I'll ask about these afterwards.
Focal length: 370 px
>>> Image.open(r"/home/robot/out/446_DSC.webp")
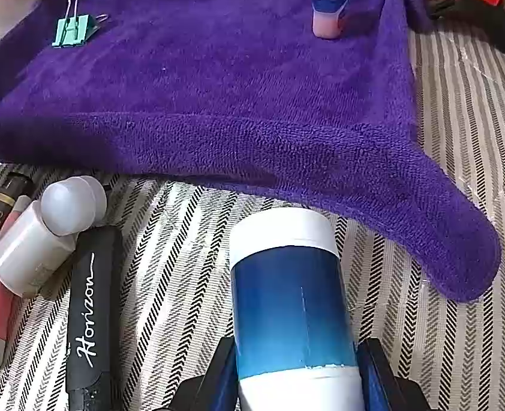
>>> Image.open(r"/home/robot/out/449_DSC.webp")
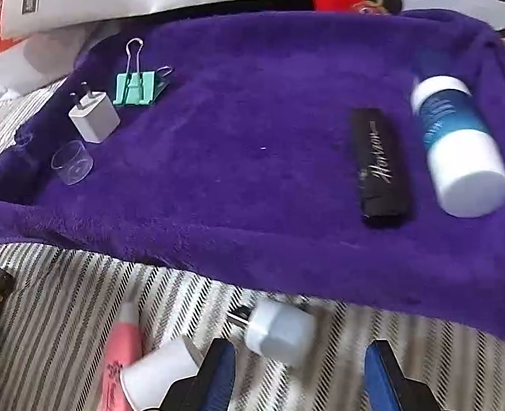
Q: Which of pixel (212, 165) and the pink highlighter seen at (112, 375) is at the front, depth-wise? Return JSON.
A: {"value": "pink highlighter seen at (112, 375)"}
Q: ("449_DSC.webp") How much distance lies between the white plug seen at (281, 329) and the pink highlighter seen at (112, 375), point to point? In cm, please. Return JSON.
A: {"value_cm": 8.0}
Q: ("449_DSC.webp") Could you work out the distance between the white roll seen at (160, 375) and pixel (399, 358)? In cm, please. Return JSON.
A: {"value_cm": 9.4}
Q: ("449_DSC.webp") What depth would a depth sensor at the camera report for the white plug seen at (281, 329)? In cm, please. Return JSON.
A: {"value_cm": 13.0}
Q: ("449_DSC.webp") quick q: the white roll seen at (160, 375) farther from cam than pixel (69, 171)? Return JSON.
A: {"value": false}
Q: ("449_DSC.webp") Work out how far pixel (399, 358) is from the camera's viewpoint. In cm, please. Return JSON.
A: {"value_cm": 13.1}
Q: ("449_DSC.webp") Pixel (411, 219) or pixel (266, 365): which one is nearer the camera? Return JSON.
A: {"value": "pixel (266, 365)"}
